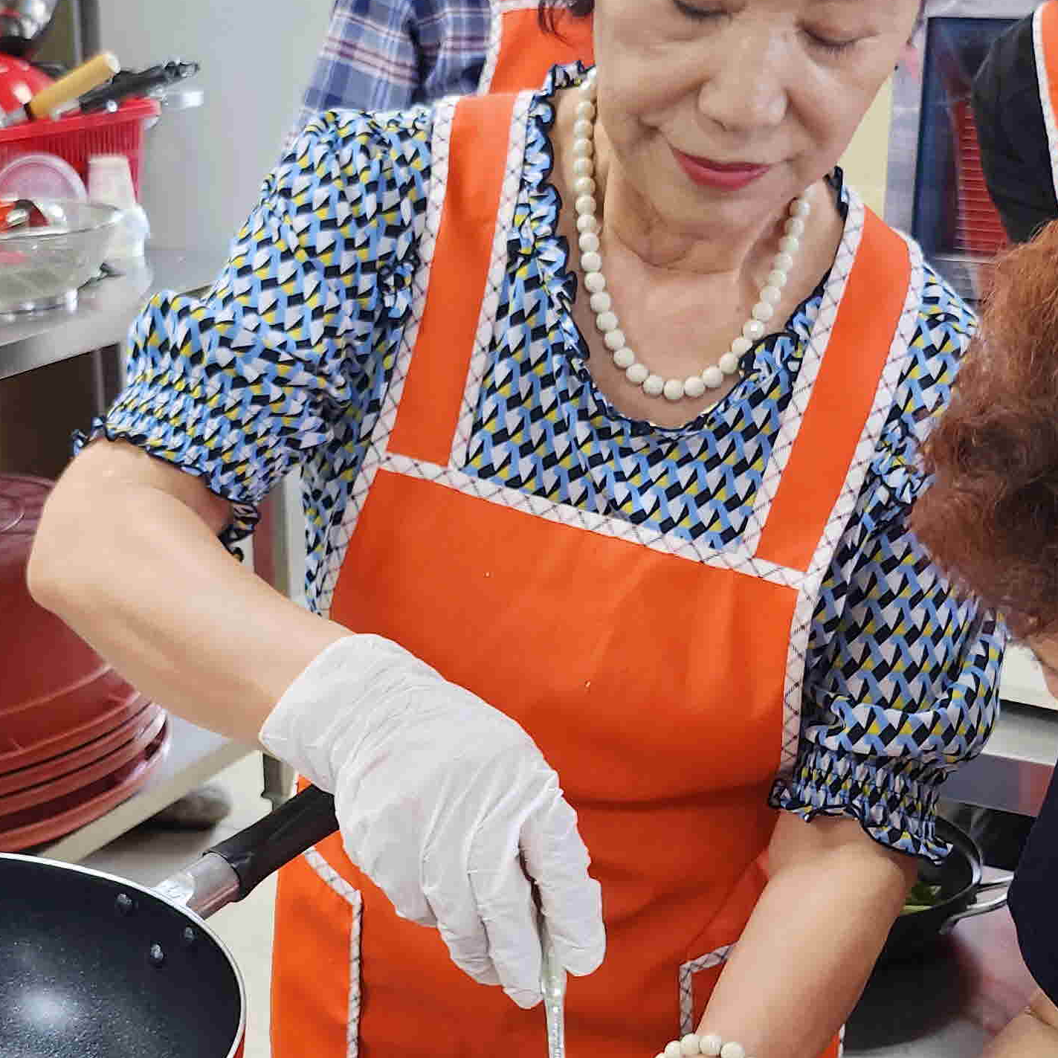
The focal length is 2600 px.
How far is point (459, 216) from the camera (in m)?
1.186
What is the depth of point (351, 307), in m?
1.161
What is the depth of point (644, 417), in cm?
119.5
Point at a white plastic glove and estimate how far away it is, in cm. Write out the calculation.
Position in the image: (444, 810)
Opposite edges: (314, 660), (582, 973)
Size in the image = sqrt((582 - 314)**2 + (973 - 660)**2) = 412 px
Real size ~ 16.0 cm
Distance from the camera = focal length * real size / size in the image = 2600 * 16.0 / 412 = 101.0 cm
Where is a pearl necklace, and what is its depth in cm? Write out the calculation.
Position in the image: (610, 305)
Opposite edges: (569, 155), (740, 372)
Size in the image = sqrt((740 - 569)**2 + (372 - 155)**2) = 276 px
Real size ~ 12.7 cm
Distance from the camera = focal length * real size / size in the image = 2600 * 12.7 / 276 = 119.6 cm
